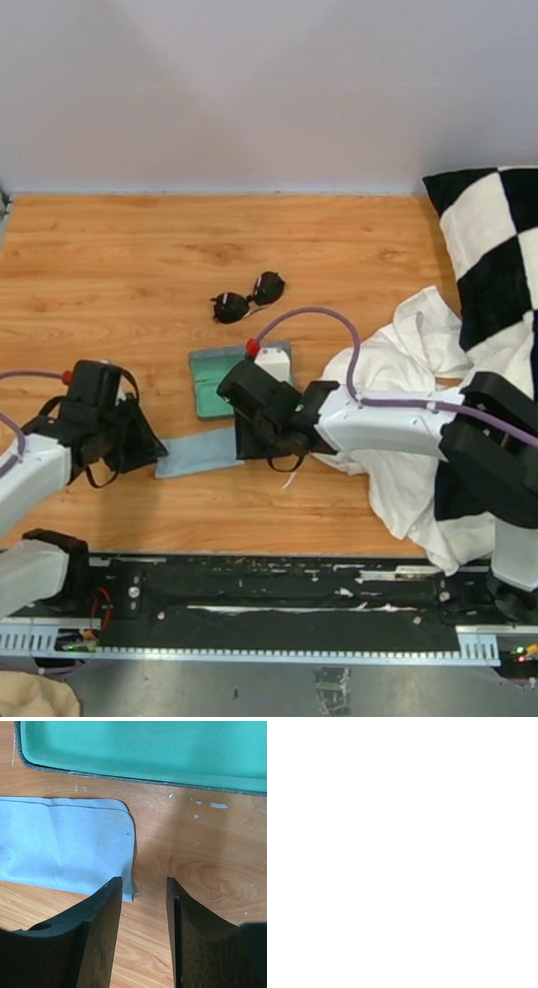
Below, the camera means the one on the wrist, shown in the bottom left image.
How much left-right adjustment before the fingers are lined up with the cloth near x=47, y=844?
6.9cm to the left
How far ahead of your fingertips is the cloth near x=47, y=844, counting only the way the gripper faces?
around 3.2cm
